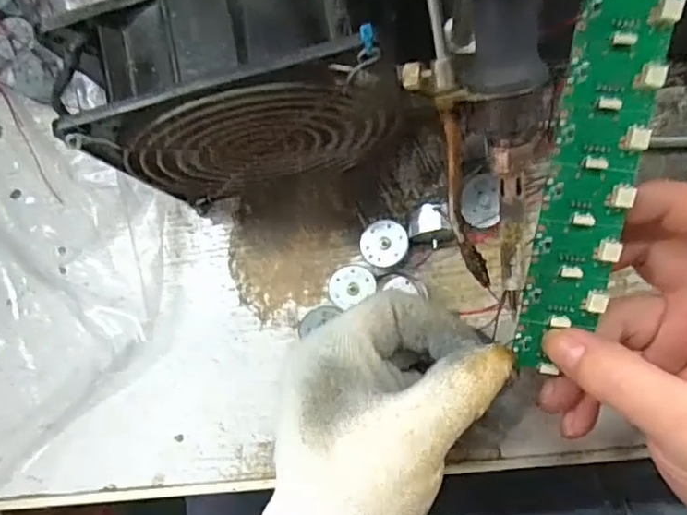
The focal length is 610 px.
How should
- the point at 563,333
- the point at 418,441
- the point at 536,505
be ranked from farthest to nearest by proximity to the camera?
the point at 536,505, the point at 563,333, the point at 418,441

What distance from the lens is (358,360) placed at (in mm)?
233

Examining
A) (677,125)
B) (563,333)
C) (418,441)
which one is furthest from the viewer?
(677,125)

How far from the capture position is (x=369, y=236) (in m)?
0.302

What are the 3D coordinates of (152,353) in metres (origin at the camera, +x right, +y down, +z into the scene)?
(-0.101, 0.052, 0.319)

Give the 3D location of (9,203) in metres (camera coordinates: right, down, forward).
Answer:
(-0.187, -0.028, 0.350)

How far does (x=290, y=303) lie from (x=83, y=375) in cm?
11.9

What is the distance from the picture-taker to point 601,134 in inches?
8.68

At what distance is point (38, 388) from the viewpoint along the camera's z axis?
329 mm

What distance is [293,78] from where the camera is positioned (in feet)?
0.727

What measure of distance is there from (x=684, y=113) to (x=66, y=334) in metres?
0.332

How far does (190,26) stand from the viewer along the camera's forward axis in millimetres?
214

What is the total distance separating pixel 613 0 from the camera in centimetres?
21.0

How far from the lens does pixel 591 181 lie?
0.224 metres

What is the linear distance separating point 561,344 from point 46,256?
27.4 cm

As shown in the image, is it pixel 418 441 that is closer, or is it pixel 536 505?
pixel 418 441

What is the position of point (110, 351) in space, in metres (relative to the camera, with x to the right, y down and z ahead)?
(-0.123, 0.051, 0.320)

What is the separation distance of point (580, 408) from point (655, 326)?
0.044 m

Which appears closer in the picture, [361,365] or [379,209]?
[361,365]

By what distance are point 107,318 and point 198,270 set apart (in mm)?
54

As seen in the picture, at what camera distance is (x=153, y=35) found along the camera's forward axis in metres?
0.223

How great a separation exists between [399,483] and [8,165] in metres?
0.287

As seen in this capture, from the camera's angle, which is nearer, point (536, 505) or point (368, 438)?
point (368, 438)
